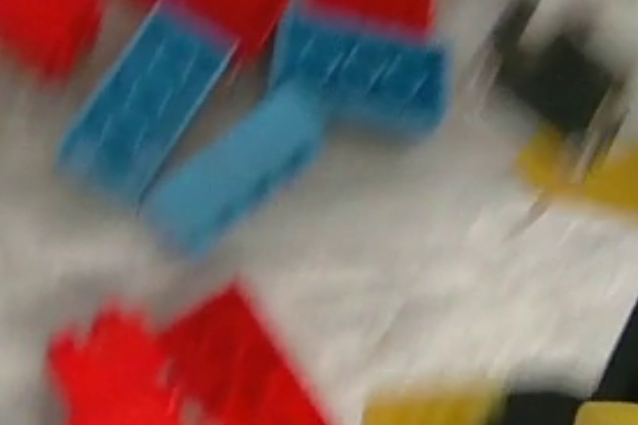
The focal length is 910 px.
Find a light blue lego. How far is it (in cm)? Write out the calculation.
Location: (158, 84)
Endpoints: (93, 182), (198, 21)
Span in pixels = √((198 − 93)² + (182 − 21)²) = 192 px
Actual span ≈ 6.7 cm
Distance from the camera = focal length × actual span / span in pixels = 910 × 6.7 / 192 = 31.8 cm
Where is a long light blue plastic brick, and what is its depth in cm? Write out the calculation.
Location: (205, 196)
Endpoints: (160, 236), (315, 106)
Span in pixels = √((315 − 160)² + (236 − 106)²) = 202 px
Actual span ≈ 6.8 cm
Distance from the camera = focal length × actual span / span in pixels = 910 × 6.8 / 202 = 30.6 cm
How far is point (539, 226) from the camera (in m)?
0.344
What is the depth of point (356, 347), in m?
0.315
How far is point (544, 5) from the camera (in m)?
0.127
